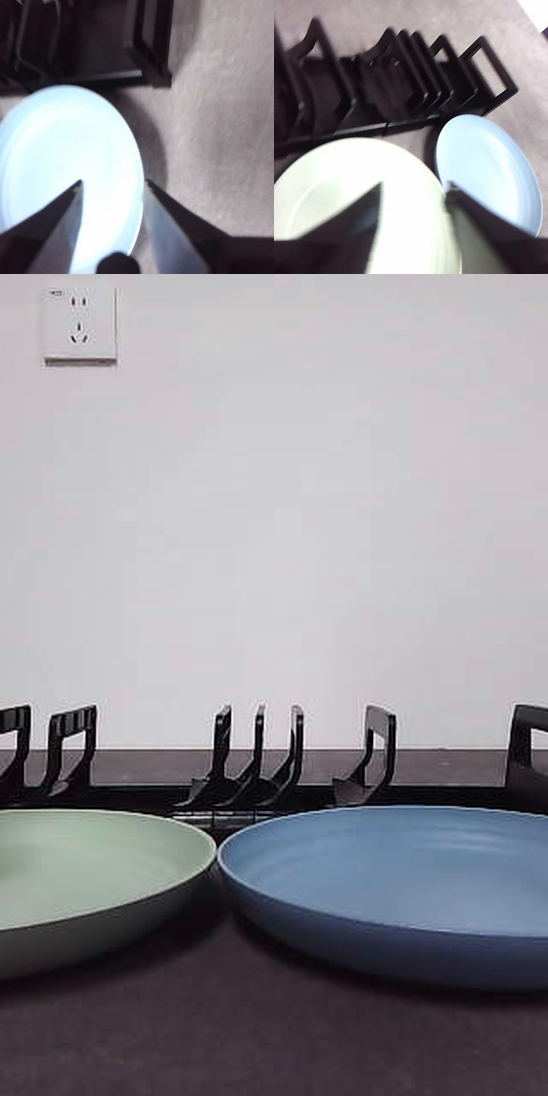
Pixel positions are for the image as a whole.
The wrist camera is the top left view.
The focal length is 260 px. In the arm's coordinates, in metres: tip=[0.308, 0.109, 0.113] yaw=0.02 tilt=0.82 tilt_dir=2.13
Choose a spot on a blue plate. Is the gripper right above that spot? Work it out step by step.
Blue plate: at (58, 154)
Going straight down, the gripper lands at: (175, 206)
Offset right in the image ≈ -0.124 m
Offset up in the image ≈ 0.055 m
Image right, in the arm's axes = (cos(yaw), sin(yaw)) = (cos(0.02), sin(0.02)) = (1.000, 0.020)
Image up, in the arm's axes = (-sin(yaw), cos(yaw)) = (-0.020, 1.000)
Move = offset right × image right + offset up × image up = -0.124 × (1.000, 0.020) + 0.055 × (-0.020, 1.000) = (-0.125, 0.053) m
New position = tip + move = (0.308, 0.109) + (-0.125, 0.053) = (0.183, 0.162) m
Length of the move = √((-0.125)² + 0.053²) = 0.136 m
Lined up (within 0.02 m)? 0.136 ≥ 0.02, so no
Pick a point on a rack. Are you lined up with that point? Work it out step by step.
Rack: at (58, 45)
Going straight down, the gripper lands at: (175, 206)
Offset right in the image ≈ -0.106 m
Offset up in the image ≈ 0.166 m
Image right, in the arm's axes = (cos(yaw), sin(yaw)) = (cos(0.02), sin(0.02)) = (1.000, 0.020)
Image up, in the arm's axes = (-sin(yaw), cos(yaw)) = (-0.020, 1.000)
Move = offset right × image right + offset up × image up = -0.106 × (1.000, 0.020) + 0.166 × (-0.020, 1.000) = (-0.109, 0.164) m
New position = tip + move = (0.308, 0.109) + (-0.109, 0.164) = (0.199, 0.273) m
Length of the move = √((-0.109)² + 0.164²) = 0.197 m
Lined up (within 0.02 m)? 0.197 ≥ 0.02, so no
